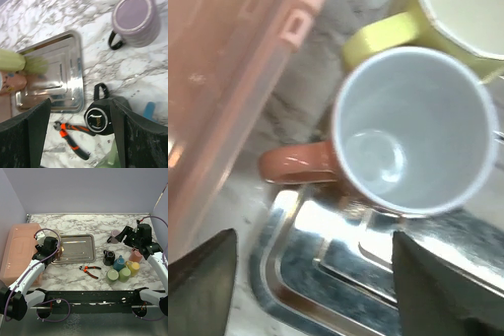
Measured sideways from the fingers, the position of the steel tray at x=339, y=287 is 0.5 inches to the right.
Aligning the TCP with the orange mug at x=414, y=134 requires a shift to the right.
Only counting the approach direction, the steel tray at x=339, y=287 is forward of the fingertip plane by 1.8 inches.
